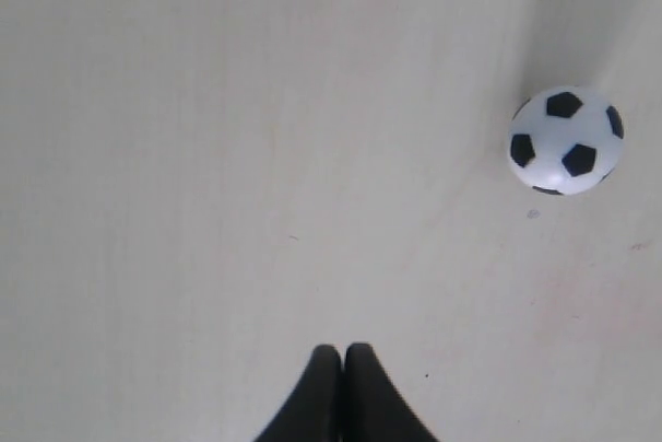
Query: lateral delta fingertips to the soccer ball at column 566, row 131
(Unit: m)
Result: Around 0.067 m right.
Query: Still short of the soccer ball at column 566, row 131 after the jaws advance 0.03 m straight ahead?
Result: yes
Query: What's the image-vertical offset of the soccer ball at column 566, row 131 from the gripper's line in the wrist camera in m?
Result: 0.046 m up in the wrist view.
